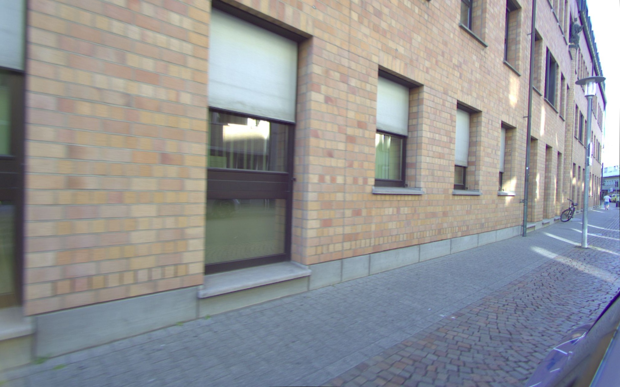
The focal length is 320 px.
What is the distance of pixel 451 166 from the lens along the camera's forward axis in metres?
7.29

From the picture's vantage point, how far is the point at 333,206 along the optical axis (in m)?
4.87

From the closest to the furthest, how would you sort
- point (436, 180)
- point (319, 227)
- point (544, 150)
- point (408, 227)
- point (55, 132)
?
point (55, 132) < point (319, 227) < point (408, 227) < point (436, 180) < point (544, 150)

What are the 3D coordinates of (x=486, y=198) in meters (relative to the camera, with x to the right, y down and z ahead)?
(4.92, 0.22, 8.74)

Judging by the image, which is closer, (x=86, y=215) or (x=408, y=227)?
(x=86, y=215)

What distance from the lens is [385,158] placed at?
21.4 feet

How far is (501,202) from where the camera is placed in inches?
374

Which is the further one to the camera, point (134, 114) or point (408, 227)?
point (408, 227)

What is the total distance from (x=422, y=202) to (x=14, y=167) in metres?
6.16

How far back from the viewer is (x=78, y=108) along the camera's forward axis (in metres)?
2.77

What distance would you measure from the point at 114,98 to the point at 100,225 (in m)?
1.12

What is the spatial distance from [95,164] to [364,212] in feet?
12.5

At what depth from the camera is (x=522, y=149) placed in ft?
35.1

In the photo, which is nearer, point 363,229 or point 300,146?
point 300,146

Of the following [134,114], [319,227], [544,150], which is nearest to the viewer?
[134,114]

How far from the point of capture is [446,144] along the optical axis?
708cm

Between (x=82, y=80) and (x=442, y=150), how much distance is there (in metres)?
6.48

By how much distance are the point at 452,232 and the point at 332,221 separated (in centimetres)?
398

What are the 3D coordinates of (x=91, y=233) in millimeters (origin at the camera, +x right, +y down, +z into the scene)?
(-1908, 373, 2857)

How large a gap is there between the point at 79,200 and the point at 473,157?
28.7ft

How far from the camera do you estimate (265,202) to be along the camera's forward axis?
476cm

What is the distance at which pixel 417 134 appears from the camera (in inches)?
259

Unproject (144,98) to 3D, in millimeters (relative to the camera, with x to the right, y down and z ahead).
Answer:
(-1561, -853, 3106)
